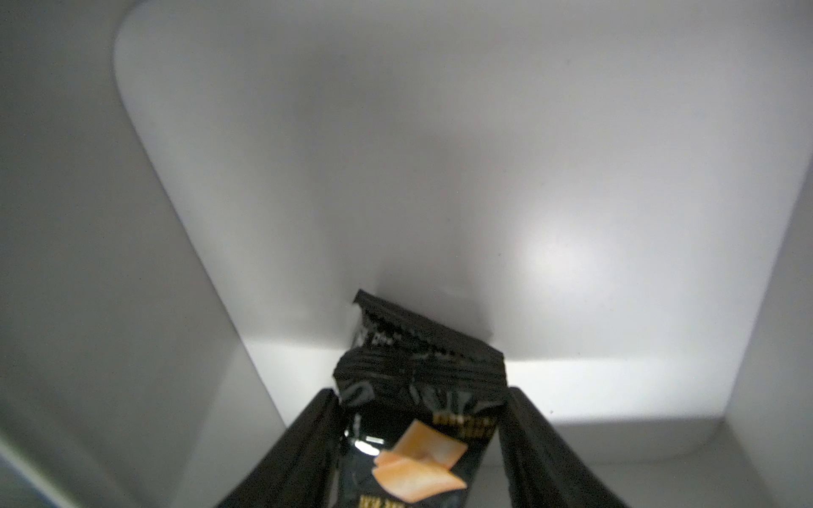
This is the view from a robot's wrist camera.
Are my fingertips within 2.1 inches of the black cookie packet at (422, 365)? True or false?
true
